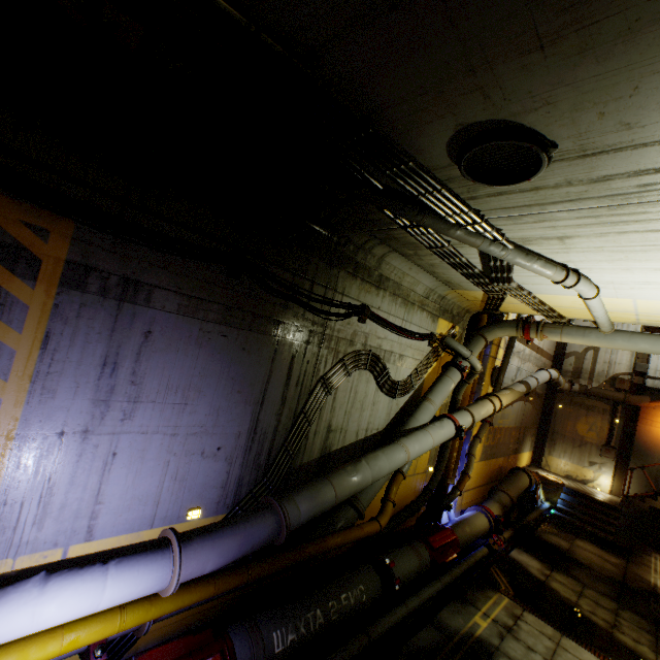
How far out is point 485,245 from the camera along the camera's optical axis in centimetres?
479

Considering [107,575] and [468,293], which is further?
[468,293]

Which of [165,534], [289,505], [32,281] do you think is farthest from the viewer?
[289,505]

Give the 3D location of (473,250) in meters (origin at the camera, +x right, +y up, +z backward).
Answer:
(2.47, 1.37, -5.68)

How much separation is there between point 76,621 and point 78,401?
2115mm

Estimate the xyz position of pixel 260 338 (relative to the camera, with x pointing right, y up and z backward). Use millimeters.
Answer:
(-1116, -141, -5293)

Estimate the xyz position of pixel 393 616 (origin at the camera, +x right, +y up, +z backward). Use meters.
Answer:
(1.20, -5.41, -6.24)

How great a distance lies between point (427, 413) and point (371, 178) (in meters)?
5.85

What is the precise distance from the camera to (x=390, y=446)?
21.5 feet

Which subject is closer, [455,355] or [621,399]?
[455,355]

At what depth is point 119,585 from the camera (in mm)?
3168

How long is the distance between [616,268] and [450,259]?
7.95 feet

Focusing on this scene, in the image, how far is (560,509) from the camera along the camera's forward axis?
1453 centimetres

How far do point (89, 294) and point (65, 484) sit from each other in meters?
2.19

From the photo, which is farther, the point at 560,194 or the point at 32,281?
the point at 560,194

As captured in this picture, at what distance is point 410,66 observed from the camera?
248cm

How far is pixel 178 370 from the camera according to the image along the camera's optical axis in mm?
4477

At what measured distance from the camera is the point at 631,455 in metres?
15.9

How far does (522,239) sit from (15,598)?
6.78 m

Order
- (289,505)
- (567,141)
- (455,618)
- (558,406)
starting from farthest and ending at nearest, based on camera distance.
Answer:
(558,406), (455,618), (289,505), (567,141)

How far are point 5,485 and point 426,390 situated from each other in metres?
8.40

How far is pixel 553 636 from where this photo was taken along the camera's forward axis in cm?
716

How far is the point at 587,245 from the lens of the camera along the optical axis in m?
4.55
